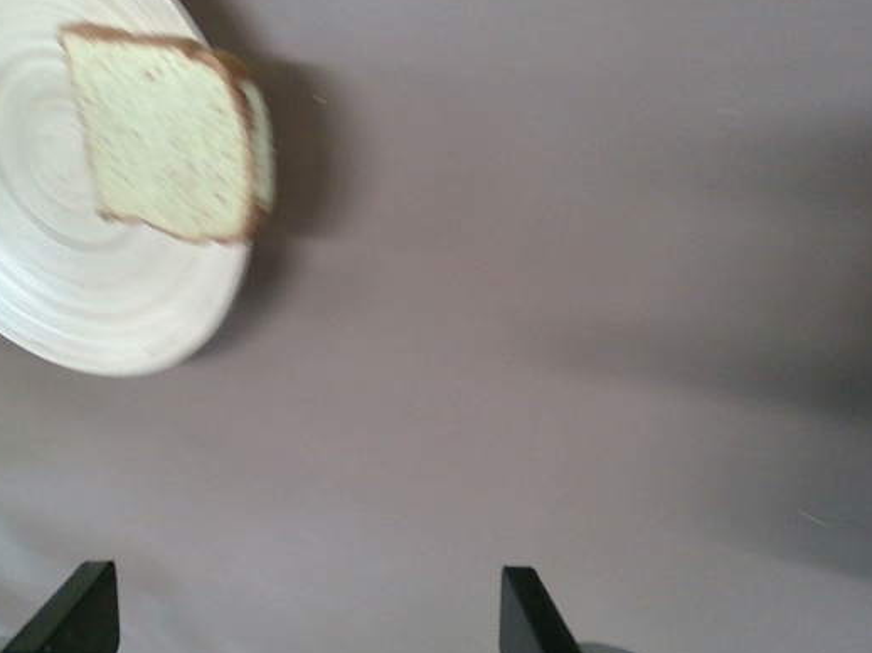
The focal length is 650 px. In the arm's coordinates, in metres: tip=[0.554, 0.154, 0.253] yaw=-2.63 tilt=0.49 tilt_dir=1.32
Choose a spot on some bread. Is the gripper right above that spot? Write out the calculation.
Bread: pixel (175, 122)
Spot straight below the gripper: (486, 258)
Error right in the picture ≈ -0.171 m
Error up in the picture ≈ 0.075 m
Picture right, in the arm's axes = (cos(yaw), sin(yaw)) = (cos(-2.63), sin(-2.63)) = (-0.872, -0.490)
Picture up, in the arm's axes = (-sin(yaw), cos(yaw)) = (0.490, -0.872)
Move = error right × picture right + error up × picture up = -0.171 × (-0.872, -0.490) + 0.075 × (0.490, -0.872) = (0.186, 0.018) m
Target = tip + move = (0.554, 0.154) + (0.186, 0.018) = (0.740, 0.172) m
Distance to move = √(0.186² + 0.018²) = 0.187 m
Lined up (within 0.02 m)? 0.187 ≥ 0.02, so no
